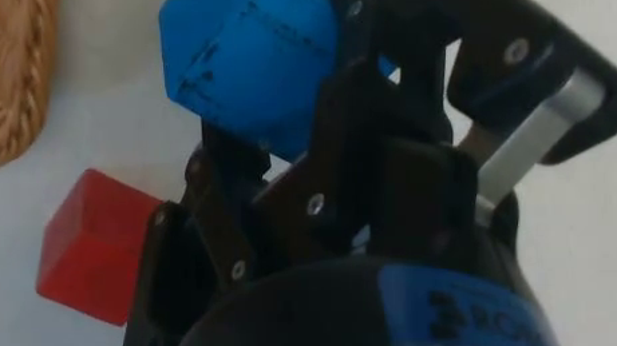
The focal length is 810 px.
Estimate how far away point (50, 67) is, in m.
0.313
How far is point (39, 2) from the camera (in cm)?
29.3
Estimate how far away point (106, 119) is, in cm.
39.4
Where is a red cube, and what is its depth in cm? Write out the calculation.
Pixel: (98, 230)
Opposite edges: (77, 309), (112, 179)
Size in pixels = sqrt((112 - 77)**2 + (309 - 179)**2) = 135 px
Real size ~ 6.6 cm
Depth = focal length * real size / size in pixels = 810 * 6.6 / 135 = 39.6 cm
